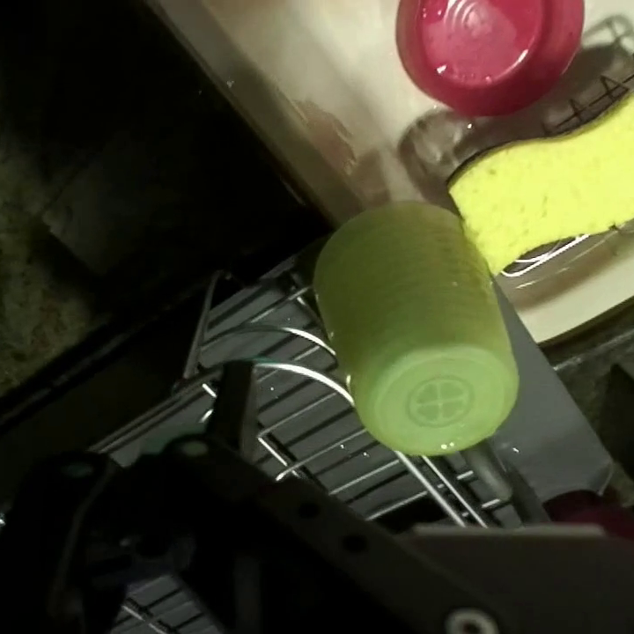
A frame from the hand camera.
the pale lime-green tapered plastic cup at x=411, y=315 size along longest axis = 0.09m.
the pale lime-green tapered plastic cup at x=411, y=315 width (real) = 0.06m.
